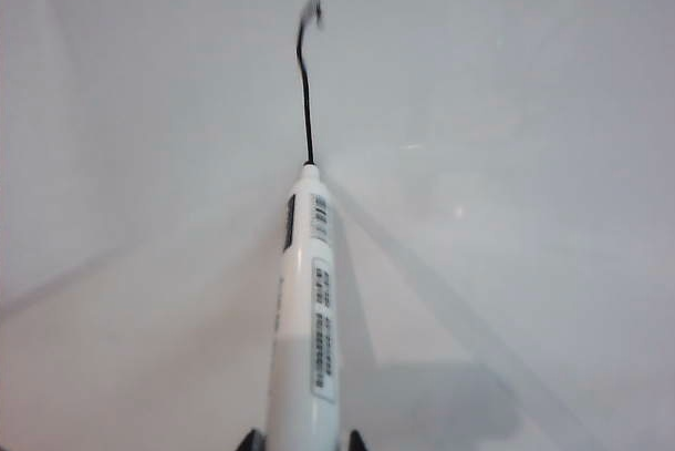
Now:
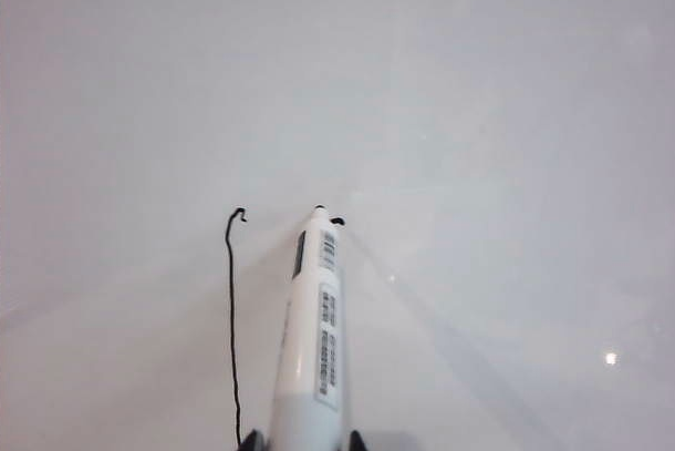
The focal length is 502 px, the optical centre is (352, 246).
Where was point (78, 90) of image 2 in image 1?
out of view
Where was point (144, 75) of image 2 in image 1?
out of view
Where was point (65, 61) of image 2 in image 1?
out of view
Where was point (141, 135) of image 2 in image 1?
out of view
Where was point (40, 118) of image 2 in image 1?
out of view
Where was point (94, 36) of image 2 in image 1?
out of view
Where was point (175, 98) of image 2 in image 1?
out of view
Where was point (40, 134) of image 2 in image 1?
out of view
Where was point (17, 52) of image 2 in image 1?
out of view
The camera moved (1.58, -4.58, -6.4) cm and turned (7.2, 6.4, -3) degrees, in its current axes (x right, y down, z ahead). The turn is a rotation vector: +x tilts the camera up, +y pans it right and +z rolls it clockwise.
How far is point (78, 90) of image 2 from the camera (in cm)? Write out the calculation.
Same point in image 1: out of view, so can't triangulate
Depth ≈ 24.8 cm
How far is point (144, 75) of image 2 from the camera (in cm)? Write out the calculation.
Same point in image 1: out of view, so can't triangulate
Depth ≈ 23.0 cm
